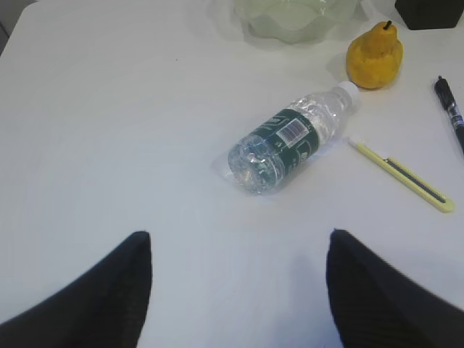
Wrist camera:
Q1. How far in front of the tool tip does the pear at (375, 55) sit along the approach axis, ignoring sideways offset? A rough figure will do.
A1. I'd say 14 inches.

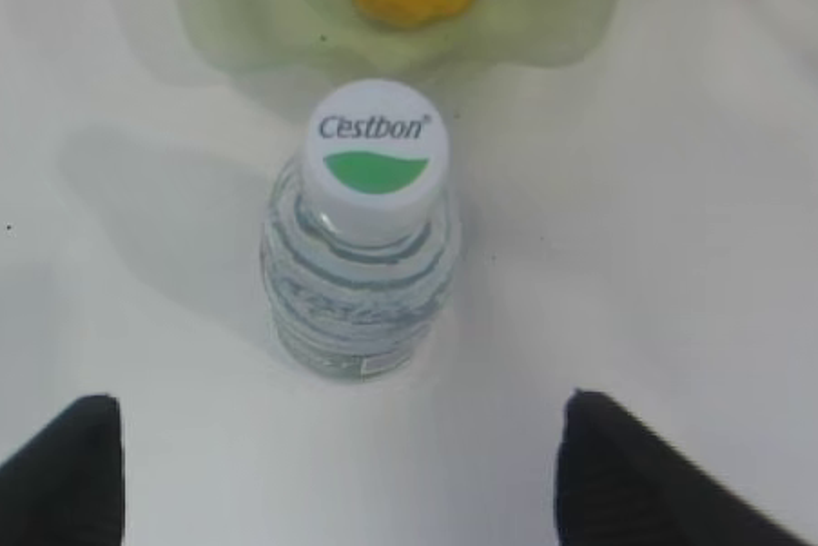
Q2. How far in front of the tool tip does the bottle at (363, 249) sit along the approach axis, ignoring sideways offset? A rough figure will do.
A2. I'd say 3 inches.

